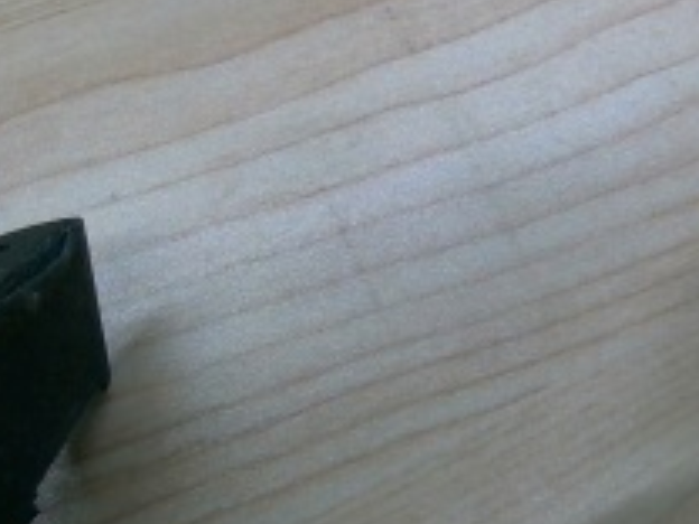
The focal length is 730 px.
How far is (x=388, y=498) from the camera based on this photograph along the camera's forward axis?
8.6cm

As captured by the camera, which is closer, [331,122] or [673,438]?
[673,438]

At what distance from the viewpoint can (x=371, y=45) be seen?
0.114 meters

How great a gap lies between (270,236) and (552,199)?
0.130 ft

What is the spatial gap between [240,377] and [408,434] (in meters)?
0.022

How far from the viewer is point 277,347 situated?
9.5 centimetres

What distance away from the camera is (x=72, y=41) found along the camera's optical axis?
0.117 m

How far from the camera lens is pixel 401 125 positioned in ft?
0.353

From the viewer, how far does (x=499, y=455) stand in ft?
0.287

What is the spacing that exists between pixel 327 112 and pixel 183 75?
0.023 m

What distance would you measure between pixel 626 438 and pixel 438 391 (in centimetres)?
2.4

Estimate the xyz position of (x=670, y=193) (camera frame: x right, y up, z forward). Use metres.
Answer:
(0.046, 0.010, 0.101)

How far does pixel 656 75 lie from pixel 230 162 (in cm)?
6.6

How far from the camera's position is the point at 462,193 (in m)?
0.102

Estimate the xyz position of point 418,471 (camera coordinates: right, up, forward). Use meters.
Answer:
(0.008, -0.025, 0.087)

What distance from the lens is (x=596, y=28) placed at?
11.3 cm

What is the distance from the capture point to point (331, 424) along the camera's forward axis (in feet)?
0.296

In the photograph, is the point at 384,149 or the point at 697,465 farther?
the point at 384,149

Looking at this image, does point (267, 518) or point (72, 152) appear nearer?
point (267, 518)

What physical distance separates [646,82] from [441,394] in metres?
0.058

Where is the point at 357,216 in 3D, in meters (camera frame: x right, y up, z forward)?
(0.001, 0.006, 0.102)
